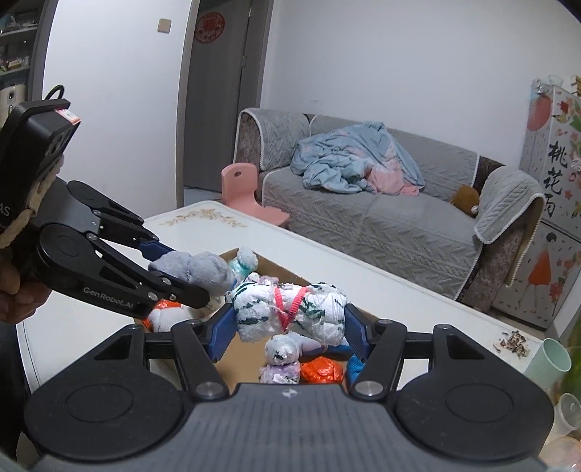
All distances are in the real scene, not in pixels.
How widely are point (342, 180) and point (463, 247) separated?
0.679 metres

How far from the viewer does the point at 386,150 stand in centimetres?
149.3

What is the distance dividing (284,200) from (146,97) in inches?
39.30

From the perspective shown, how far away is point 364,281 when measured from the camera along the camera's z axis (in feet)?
1.690

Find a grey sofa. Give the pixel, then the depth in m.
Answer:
(381, 214), 1.189 m

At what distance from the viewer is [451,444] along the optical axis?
0.107ft

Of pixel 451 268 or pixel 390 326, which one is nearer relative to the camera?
pixel 390 326

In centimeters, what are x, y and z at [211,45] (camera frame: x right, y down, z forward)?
(-67.1, -176.7, 178.3)

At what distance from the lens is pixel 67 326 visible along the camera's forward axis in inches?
12.00

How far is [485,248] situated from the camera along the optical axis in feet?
3.143

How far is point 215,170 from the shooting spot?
228.4 cm

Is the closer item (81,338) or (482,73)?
(81,338)

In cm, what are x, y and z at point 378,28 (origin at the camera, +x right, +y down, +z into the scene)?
(62.9, -155.6, 134.6)

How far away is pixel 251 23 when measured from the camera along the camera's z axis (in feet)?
5.415

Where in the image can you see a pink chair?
(243, 185)

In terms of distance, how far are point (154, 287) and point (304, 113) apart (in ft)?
6.530

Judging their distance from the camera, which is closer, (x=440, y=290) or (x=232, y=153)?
(x=440, y=290)

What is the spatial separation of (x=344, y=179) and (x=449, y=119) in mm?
886

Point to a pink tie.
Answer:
[291,314]

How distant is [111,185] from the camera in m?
1.220
